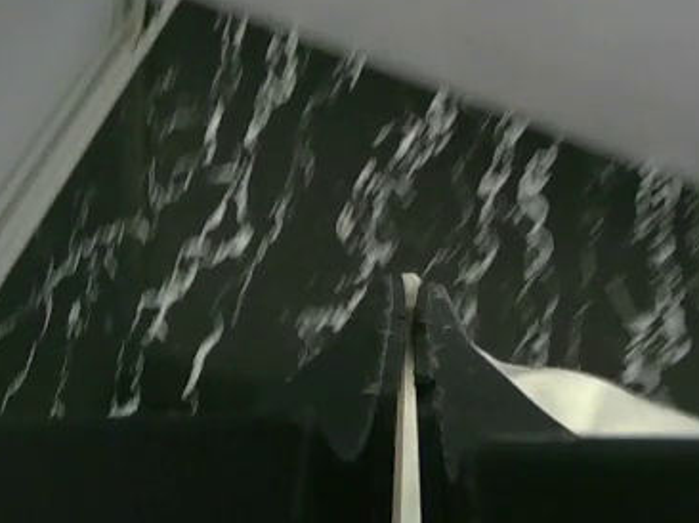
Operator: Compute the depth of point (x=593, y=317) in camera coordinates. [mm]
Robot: It's 621 mm away.
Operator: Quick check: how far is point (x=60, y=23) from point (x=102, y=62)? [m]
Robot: Approximately 0.05 m.
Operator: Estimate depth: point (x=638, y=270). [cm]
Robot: Close to 66 cm.
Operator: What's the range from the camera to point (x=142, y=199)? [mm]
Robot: I'd estimate 580 mm.
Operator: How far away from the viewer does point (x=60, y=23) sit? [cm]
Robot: I'd say 59 cm.
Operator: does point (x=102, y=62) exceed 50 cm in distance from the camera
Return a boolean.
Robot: true
